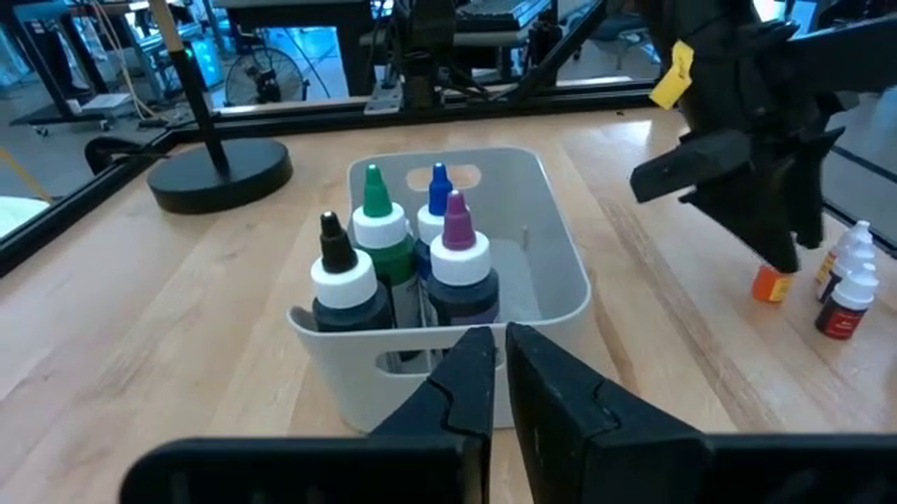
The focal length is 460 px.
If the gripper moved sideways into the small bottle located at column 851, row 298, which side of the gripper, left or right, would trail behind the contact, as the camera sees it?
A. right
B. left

B. left

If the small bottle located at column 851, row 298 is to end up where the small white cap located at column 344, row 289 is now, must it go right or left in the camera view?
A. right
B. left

B. left

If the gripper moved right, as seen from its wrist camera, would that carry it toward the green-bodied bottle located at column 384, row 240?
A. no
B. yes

A. no

